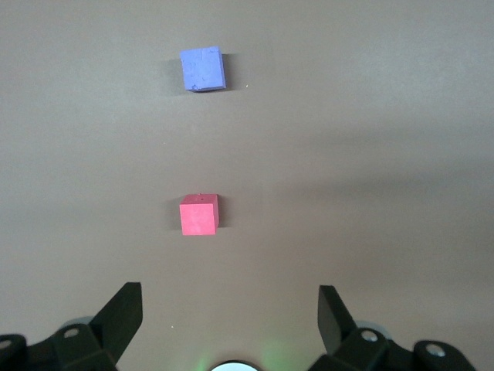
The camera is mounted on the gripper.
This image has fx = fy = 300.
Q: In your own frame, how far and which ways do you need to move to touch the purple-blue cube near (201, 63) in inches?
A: left 3; up 9; forward 13
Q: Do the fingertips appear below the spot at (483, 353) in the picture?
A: No.
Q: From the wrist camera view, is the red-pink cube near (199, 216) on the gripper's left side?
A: Yes.
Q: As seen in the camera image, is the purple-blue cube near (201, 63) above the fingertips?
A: Yes.
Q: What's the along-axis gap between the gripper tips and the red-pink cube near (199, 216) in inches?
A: 15
